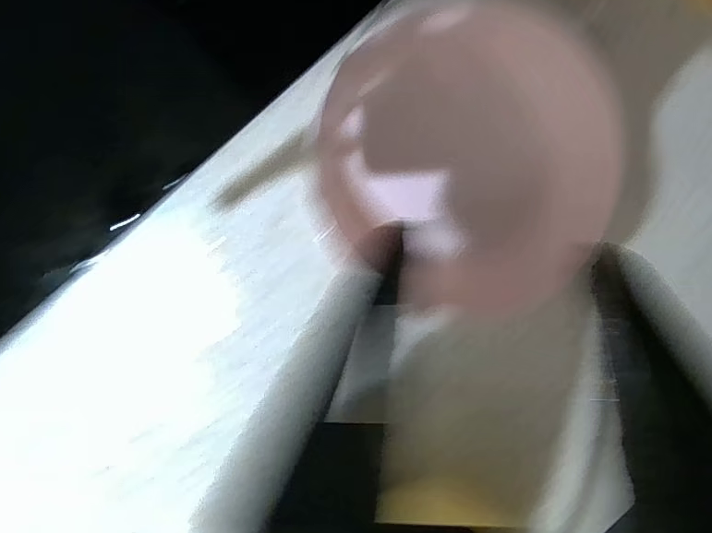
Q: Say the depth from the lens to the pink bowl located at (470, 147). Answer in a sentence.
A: As far as I can tell, the pink bowl located at (470, 147) is 269 millimeters from the camera.
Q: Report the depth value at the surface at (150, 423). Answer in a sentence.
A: In this image, the depth of the surface at (150, 423) is roughly 297 millimeters.
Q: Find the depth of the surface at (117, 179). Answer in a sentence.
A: The distance from the camera to the surface at (117, 179) is 272 millimeters.
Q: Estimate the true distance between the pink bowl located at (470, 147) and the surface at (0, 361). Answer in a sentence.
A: Taking depth into account, the pink bowl located at (470, 147) and the surface at (0, 361) are 228 millimeters apart.
